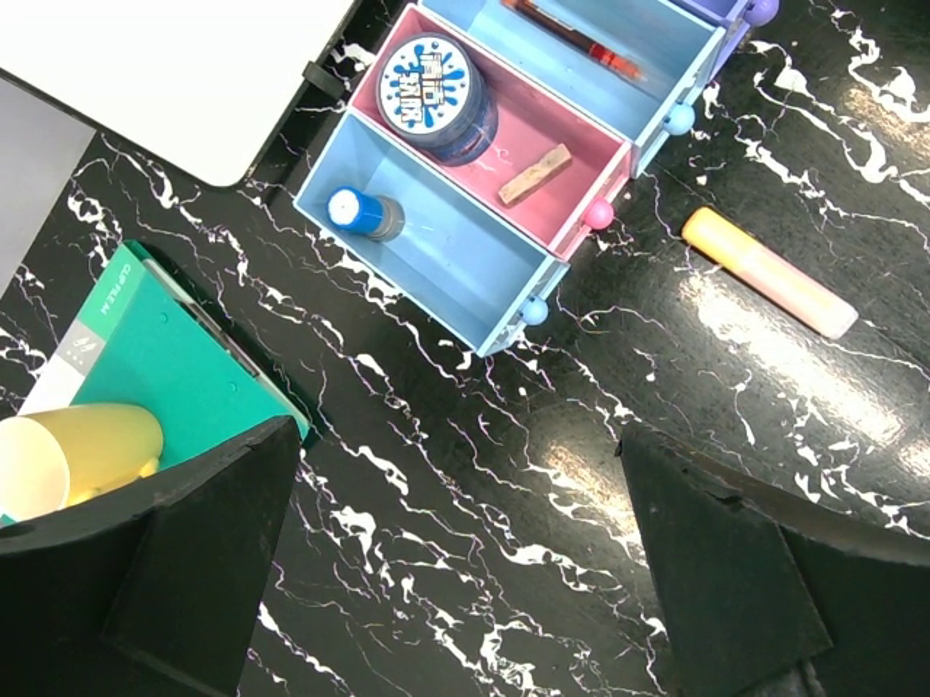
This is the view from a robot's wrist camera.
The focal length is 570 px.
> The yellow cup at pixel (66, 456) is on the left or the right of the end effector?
left
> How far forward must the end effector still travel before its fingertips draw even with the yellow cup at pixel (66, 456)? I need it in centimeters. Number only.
11.8
